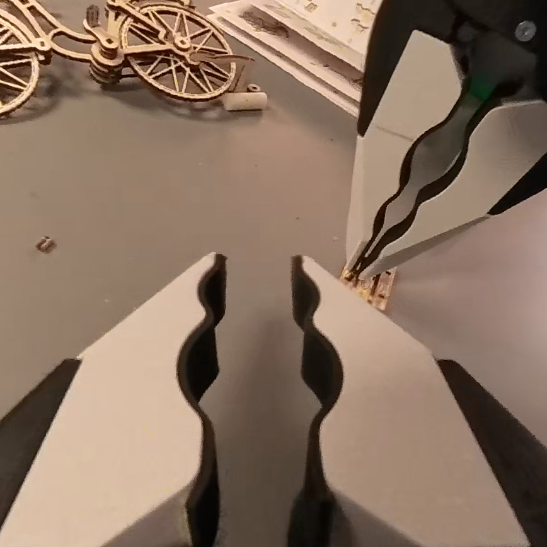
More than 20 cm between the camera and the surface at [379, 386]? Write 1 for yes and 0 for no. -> 0
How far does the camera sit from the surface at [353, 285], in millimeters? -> 245 mm from the camera.
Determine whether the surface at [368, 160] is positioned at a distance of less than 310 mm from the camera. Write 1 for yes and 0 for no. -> 1
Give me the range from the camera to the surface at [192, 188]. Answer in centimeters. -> That's 26 cm.
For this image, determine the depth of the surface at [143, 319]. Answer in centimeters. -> Close to 10 cm.
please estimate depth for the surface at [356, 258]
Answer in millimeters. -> Roughly 231 mm from the viewpoint.
